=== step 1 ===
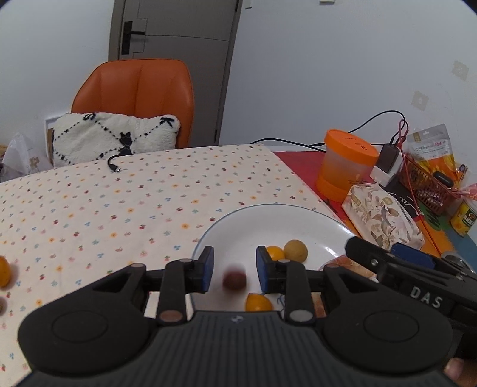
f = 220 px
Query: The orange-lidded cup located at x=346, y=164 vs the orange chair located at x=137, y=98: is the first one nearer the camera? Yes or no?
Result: Yes.
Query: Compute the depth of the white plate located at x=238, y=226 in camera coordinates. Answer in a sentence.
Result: The white plate located at x=238, y=226 appears at a camera distance of 22.5 cm.
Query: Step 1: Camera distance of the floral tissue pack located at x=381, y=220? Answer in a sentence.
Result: The depth of the floral tissue pack located at x=381, y=220 is 24.7 cm.
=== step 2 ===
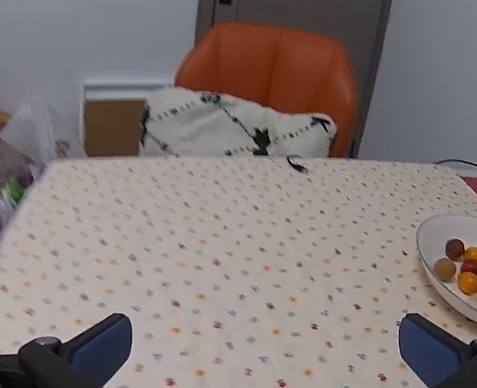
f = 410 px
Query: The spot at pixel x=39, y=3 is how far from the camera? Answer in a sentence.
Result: The distance from the camera to the spot at pixel x=39, y=3 is 138.6 cm.
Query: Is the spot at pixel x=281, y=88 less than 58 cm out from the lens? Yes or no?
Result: No.
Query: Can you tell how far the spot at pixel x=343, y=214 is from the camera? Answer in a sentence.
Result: The spot at pixel x=343, y=214 is at a depth of 50.8 cm.
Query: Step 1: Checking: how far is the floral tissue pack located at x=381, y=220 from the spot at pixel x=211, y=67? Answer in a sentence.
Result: Between the floral tissue pack located at x=381, y=220 and the spot at pixel x=211, y=67, the distance is 149.6 cm.
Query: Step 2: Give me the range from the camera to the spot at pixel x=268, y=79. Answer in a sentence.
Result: The distance from the camera to the spot at pixel x=268, y=79 is 101.6 cm.
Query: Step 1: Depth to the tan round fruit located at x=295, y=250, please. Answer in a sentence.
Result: Relative to the camera, the tan round fruit located at x=295, y=250 sits at a depth of 21.3 cm.
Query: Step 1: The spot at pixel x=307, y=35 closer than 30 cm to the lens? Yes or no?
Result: No.
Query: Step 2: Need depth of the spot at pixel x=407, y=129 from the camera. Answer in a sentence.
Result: From where the picture was taken, the spot at pixel x=407, y=129 is about 154.7 cm away.
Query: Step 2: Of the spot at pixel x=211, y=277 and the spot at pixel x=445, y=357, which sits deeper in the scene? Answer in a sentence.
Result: Of the spot at pixel x=211, y=277 and the spot at pixel x=445, y=357, the one with the larger depth is the spot at pixel x=211, y=277.
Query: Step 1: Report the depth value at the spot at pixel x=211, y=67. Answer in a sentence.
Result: Relative to the camera, the spot at pixel x=211, y=67 sits at a depth of 134.6 cm.
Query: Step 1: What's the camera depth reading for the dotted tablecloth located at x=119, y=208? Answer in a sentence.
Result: The image puts the dotted tablecloth located at x=119, y=208 at a depth of 25.3 cm.
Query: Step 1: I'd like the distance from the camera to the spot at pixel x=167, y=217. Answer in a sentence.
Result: The z-distance from the camera to the spot at pixel x=167, y=217 is 25.7 cm.
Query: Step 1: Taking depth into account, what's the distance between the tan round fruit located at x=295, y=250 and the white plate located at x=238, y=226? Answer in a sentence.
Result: From the tan round fruit located at x=295, y=250 to the white plate located at x=238, y=226 it is 6.3 cm.
